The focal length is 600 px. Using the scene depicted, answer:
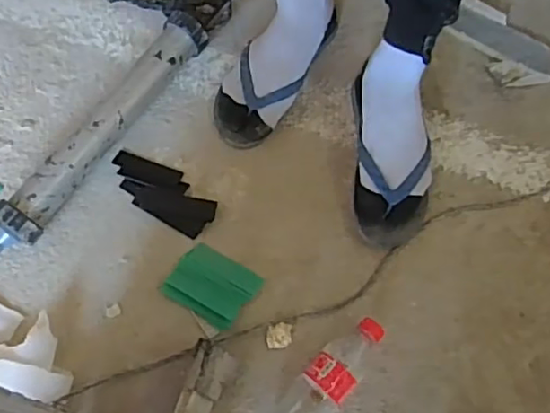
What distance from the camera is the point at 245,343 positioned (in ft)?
2.454

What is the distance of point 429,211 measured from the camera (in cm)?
81.3

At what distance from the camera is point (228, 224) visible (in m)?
0.809

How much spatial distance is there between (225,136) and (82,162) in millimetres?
199

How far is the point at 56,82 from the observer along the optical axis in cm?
89.2

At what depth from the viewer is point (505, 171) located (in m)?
0.842

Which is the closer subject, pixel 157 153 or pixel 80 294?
pixel 80 294

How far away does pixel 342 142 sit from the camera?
856 millimetres

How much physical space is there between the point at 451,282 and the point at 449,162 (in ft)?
0.570

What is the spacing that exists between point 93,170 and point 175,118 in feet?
0.452

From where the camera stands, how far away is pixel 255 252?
2.615 feet

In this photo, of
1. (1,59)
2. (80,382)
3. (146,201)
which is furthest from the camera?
(1,59)

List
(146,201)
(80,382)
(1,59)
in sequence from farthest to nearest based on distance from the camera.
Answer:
1. (1,59)
2. (146,201)
3. (80,382)

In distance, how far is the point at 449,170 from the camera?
0.841 meters

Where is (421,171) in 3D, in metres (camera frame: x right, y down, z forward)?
(0.193, -0.047, 0.801)

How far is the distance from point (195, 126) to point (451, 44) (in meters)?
0.404

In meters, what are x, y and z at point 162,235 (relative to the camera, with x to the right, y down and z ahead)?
(-0.150, 0.039, 0.798)

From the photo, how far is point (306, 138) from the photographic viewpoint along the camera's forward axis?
0.855 m

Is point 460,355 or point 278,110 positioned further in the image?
point 278,110

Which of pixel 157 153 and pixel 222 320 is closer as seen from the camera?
pixel 222 320

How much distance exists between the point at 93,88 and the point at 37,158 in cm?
13.6

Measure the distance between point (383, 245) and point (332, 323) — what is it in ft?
0.397

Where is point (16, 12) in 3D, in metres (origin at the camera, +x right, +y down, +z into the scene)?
(-0.413, -0.310, 0.942)
